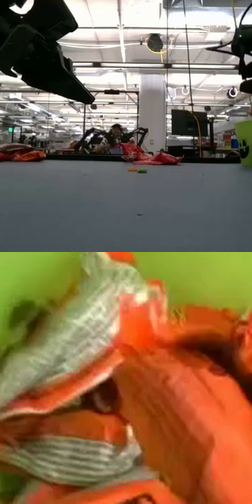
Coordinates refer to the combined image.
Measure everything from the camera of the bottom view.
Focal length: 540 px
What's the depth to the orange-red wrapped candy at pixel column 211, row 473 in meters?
Around 0.089 metres
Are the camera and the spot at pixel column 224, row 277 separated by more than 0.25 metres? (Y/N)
N
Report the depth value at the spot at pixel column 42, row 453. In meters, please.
Around 0.167 metres
